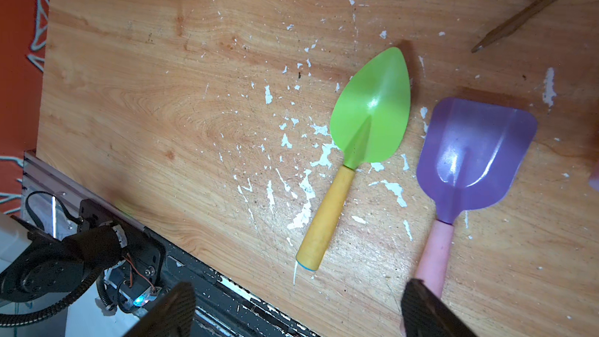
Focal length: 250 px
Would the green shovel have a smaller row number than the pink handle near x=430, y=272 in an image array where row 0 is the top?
yes
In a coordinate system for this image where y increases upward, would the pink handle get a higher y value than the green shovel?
no
